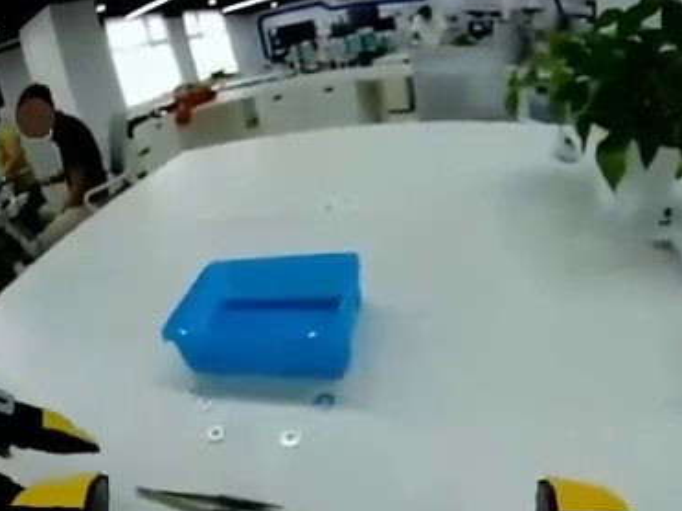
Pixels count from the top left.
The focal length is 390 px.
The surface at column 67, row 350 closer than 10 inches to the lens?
no

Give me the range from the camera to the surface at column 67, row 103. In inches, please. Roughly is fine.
122

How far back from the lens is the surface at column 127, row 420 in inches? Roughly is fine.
12

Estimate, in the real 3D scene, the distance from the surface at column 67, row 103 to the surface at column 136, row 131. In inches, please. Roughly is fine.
42

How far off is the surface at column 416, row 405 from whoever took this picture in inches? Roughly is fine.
11

